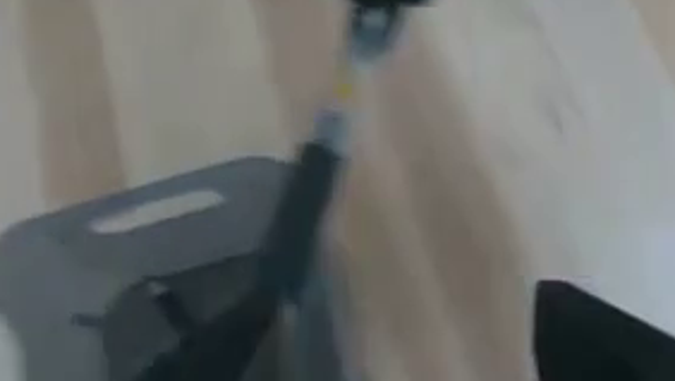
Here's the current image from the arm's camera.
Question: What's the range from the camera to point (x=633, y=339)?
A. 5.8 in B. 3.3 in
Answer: B

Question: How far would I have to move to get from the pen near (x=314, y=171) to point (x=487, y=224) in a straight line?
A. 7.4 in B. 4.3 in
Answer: A

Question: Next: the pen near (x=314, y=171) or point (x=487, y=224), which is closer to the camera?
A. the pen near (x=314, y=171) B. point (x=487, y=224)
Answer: A

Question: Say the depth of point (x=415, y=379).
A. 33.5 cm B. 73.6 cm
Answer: A

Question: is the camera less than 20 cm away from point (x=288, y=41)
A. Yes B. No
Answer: B

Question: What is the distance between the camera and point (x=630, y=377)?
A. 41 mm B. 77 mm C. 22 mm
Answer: B

